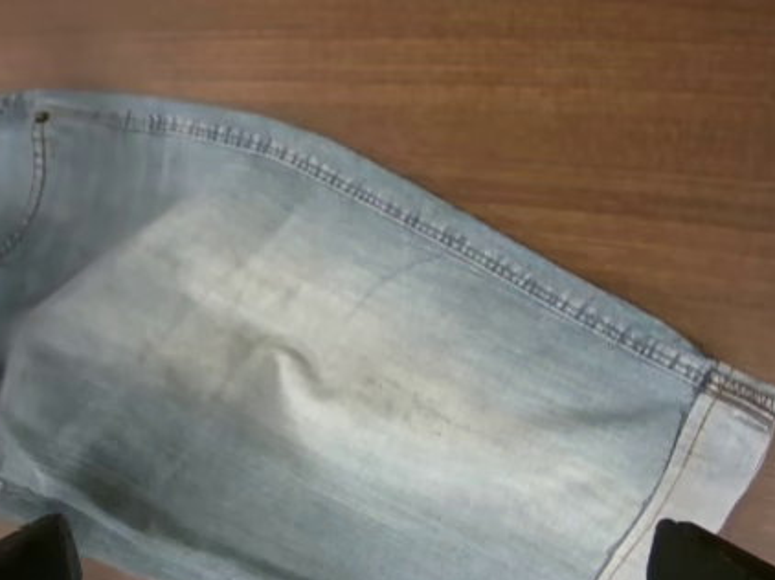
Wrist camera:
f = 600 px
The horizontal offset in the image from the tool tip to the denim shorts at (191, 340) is 4 inches left.
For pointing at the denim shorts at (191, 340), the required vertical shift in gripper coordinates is down.
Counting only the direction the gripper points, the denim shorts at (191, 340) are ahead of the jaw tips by 10 inches.
